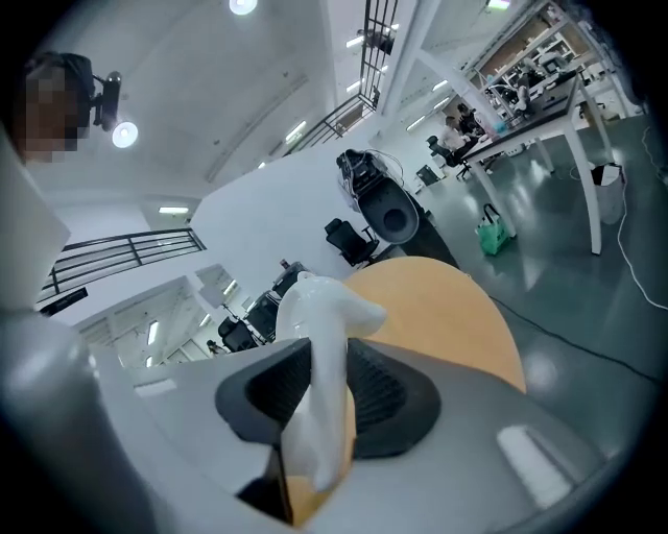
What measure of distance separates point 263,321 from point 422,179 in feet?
16.387

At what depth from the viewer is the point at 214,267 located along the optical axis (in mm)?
2773

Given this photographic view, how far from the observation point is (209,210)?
263.5cm

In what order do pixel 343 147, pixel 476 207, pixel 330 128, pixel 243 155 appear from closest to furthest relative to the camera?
pixel 476 207
pixel 343 147
pixel 330 128
pixel 243 155

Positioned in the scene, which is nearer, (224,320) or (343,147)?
(224,320)

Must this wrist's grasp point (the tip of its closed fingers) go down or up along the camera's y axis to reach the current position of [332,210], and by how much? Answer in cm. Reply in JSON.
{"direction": "up", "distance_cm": 88.3}

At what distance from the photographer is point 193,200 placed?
3811 mm

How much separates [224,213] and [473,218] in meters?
3.893

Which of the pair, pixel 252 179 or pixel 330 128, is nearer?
pixel 252 179

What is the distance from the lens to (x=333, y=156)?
232.0cm

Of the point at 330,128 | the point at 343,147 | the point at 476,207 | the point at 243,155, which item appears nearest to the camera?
the point at 476,207

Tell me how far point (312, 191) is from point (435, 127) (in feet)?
15.459

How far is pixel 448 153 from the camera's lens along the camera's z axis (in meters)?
2.095

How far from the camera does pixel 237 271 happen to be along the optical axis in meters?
2.881

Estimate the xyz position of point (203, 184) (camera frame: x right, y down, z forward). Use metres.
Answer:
(-4.411, -2.601, 4.114)

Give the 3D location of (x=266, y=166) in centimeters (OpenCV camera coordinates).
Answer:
(-117.0, -165.9, 240.2)

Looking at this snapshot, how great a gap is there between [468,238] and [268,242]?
286.3 centimetres

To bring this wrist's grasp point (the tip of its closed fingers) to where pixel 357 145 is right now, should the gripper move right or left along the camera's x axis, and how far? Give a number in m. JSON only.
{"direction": "right", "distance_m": 0.407}

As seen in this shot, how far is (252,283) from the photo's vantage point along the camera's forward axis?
2.906 metres

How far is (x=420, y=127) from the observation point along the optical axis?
11.640 feet

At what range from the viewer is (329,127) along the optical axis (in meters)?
3.378

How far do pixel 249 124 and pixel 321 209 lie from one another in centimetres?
430.9

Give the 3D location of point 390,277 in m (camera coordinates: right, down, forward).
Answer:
(0.155, 0.046, 0.411)

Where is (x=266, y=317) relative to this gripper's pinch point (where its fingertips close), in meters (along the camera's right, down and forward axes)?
(-1.044, 0.840, 2.185)

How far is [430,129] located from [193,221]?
683.3cm

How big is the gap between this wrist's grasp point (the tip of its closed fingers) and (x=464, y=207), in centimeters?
248.9

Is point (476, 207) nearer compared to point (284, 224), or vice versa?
point (476, 207)
